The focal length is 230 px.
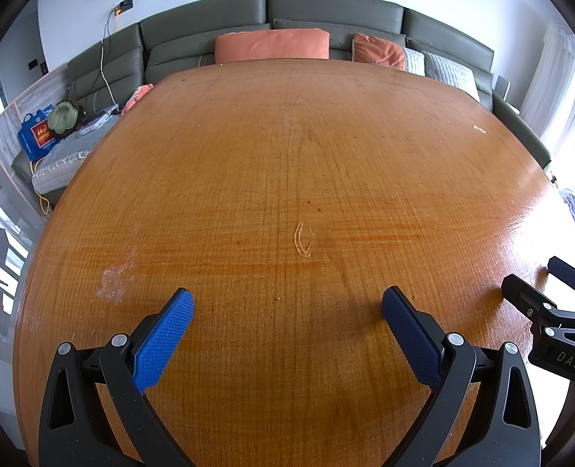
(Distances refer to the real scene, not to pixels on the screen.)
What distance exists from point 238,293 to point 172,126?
0.696 ft

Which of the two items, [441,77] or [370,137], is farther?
[441,77]

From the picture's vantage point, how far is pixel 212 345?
0.321 ft

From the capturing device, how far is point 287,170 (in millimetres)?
167

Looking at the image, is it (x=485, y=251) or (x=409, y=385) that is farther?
(x=485, y=251)

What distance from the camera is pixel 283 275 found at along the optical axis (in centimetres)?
12.0

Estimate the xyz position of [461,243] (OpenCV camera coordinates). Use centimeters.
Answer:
(12.2, 0.7, 12.9)

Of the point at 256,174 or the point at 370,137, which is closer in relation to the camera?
the point at 256,174

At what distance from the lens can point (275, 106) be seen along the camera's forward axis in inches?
9.10

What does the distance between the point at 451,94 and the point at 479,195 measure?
0.36 metres

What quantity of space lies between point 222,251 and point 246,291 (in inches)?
1.14

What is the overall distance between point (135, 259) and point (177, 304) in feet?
0.21

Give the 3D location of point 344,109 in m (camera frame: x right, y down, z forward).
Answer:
(0.064, -0.140, 0.229)

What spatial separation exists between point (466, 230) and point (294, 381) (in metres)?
0.15

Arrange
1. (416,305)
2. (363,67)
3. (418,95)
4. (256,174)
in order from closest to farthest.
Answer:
(416,305) → (256,174) → (418,95) → (363,67)

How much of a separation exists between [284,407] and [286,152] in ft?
0.57

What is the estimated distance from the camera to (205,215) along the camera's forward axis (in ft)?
0.47

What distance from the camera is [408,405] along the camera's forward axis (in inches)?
3.02

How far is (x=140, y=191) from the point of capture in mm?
159

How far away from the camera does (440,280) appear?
0.377 feet

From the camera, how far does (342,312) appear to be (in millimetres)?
108

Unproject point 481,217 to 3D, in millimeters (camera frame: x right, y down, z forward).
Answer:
(162, -14, 143)

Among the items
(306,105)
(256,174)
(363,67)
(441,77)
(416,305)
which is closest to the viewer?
(416,305)
